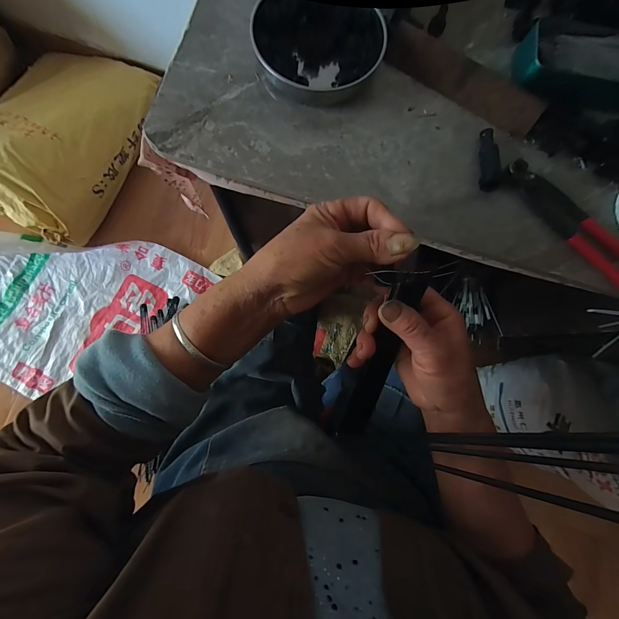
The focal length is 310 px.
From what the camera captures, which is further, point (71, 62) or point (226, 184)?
point (71, 62)

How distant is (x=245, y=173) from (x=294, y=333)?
282 millimetres

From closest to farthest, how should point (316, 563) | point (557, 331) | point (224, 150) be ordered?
point (316, 563)
point (224, 150)
point (557, 331)

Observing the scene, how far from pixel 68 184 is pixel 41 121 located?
0.206m

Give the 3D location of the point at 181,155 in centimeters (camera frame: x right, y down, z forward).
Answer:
(-13.5, -16.2, 32.4)

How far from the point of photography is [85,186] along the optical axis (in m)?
0.975

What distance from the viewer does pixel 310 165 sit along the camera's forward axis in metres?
0.332

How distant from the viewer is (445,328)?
0.828 ft

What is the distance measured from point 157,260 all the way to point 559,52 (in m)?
1.106

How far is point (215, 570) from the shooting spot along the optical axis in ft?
0.522

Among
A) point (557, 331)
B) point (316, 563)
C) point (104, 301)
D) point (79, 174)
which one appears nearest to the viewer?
point (316, 563)

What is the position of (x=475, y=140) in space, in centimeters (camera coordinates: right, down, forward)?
(18.7, -19.1, 34.7)

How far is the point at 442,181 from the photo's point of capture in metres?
0.342

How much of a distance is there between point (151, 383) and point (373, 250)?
0.179 metres

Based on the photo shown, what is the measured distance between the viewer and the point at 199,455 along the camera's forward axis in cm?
37.8

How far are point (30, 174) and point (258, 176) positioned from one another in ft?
3.182

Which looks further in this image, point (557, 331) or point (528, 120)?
point (557, 331)

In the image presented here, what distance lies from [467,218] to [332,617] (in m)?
0.353

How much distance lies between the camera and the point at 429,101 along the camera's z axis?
35.7 centimetres

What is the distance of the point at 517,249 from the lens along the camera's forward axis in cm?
33.8

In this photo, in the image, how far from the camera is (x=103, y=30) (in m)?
1.029

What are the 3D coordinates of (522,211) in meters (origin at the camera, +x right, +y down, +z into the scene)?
(0.237, -0.109, 0.342)

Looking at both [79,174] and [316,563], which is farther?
[79,174]
